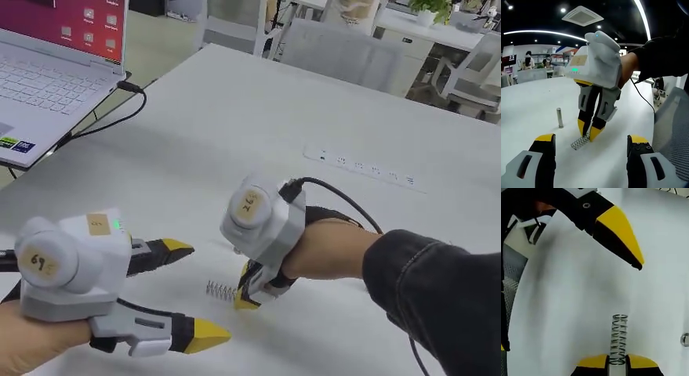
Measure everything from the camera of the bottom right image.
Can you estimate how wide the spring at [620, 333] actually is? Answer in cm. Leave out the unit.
1.6
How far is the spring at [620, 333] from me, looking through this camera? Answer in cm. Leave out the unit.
12.5
